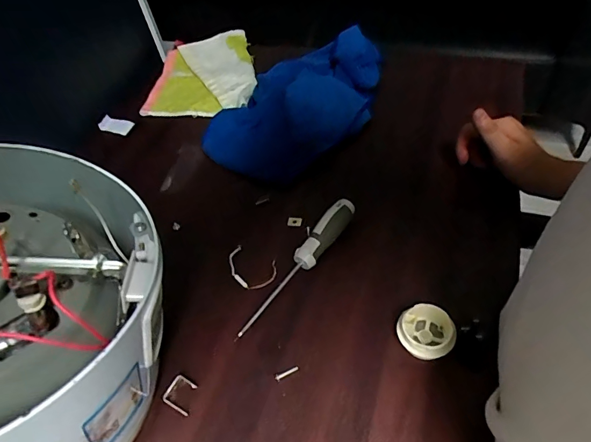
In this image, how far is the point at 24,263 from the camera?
23.7 cm

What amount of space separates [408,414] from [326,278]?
143mm

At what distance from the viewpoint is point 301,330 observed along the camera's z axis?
0.380m

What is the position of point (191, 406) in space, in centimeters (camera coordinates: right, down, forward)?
(-8.6, 15.4, 34.2)

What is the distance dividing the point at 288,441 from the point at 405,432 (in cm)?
9.0

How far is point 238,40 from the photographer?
76.3 centimetres

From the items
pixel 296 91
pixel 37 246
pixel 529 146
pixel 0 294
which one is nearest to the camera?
pixel 0 294

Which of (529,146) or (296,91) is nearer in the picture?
(529,146)

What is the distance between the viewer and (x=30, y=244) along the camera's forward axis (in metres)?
0.269

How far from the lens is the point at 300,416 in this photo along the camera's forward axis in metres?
0.330

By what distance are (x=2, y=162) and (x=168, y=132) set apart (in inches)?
13.34

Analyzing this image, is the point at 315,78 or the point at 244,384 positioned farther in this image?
the point at 315,78

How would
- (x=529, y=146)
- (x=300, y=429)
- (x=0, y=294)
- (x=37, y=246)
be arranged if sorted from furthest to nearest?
(x=529, y=146) > (x=300, y=429) > (x=37, y=246) > (x=0, y=294)

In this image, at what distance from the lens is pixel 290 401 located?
0.338 metres

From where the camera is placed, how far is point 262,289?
0.411 meters

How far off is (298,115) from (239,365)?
0.341 metres

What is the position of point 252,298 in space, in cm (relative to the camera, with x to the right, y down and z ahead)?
(-4.2, 7.6, 40.6)

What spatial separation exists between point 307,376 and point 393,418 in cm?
7.6

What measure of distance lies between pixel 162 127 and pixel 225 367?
0.406 m

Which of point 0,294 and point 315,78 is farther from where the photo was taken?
point 315,78

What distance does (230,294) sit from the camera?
16.19 inches

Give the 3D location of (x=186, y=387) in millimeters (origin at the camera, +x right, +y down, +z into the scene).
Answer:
(-93, 141, 350)

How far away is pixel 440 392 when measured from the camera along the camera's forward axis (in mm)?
326
